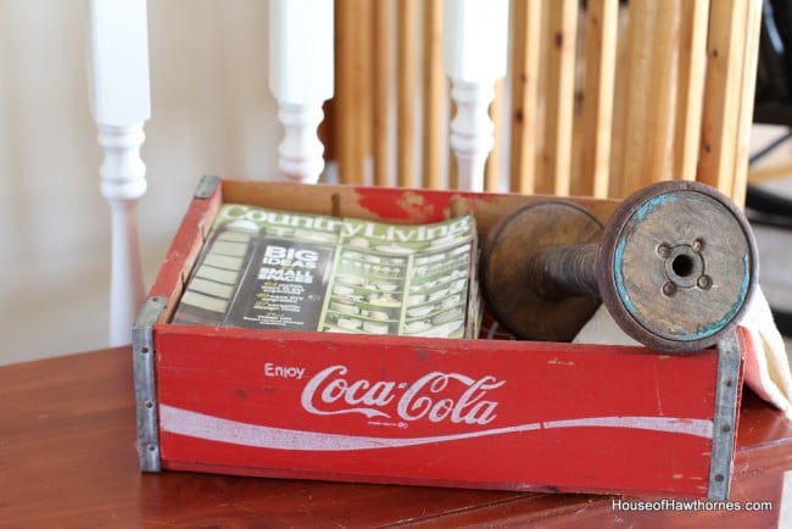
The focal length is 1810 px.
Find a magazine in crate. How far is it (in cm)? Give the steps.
Position in the image: (335, 274)
Edges: (194, 269), (474, 279)
Size in pixels = √((474 - 194)² + (279 - 269)²) = 280 px
Physical size ≈ 23.1 cm
Depth = focal length · physical size / size in pixels = 1810 · 23.1 / 280 = 149.3 cm
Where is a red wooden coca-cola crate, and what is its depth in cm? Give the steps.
Position in the image: (420, 388)
Edges: (133, 344), (732, 432)
Size in pixels = √((732 - 133)² + (432 - 344)²) = 605 px
Physical size ≈ 45.0 cm
Depth = focal length · physical size / size in pixels = 1810 · 45.0 / 605 = 134.6 cm
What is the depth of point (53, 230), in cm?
189.9
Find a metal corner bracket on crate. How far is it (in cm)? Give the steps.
Position in the image: (146, 384)
Edges: (146, 300), (148, 471)
Size in pixels = √((148 - 146)² + (471 - 300)²) = 171 px
Physical size ≈ 12.8 cm
Depth = focal length · physical size / size in pixels = 1810 · 12.8 / 171 = 135.5 cm
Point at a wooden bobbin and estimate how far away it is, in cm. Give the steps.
Position in the image: (624, 267)
Edges: (483, 274), (756, 262)
Size in pixels = √((756 - 483)² + (274 - 262)²) = 273 px
Physical size ≈ 19.9 cm
Depth = focal length · physical size / size in pixels = 1810 · 19.9 / 273 = 131.9 cm
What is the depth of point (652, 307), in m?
1.311
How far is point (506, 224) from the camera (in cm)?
153.6
